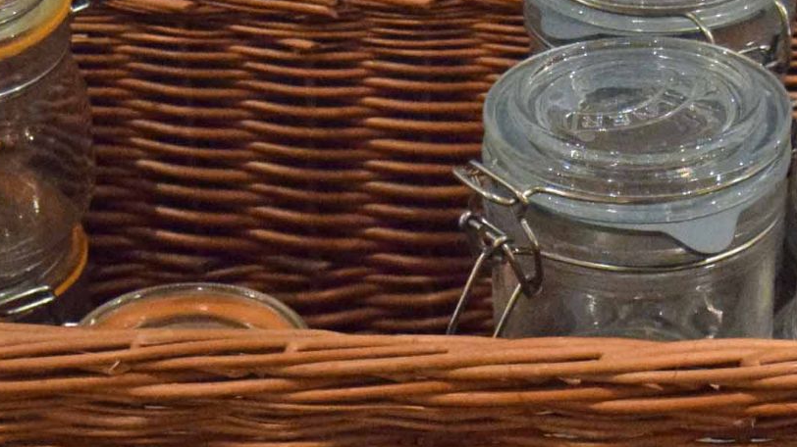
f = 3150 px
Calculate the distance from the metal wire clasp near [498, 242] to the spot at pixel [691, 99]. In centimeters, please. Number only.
8.1

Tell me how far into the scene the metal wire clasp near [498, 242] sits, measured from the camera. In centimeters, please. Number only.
101.8

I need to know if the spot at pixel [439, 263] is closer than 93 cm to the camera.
nope

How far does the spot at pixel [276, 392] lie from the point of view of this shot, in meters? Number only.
0.950

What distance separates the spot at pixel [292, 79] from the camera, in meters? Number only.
1.255

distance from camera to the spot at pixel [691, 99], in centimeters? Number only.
103.0

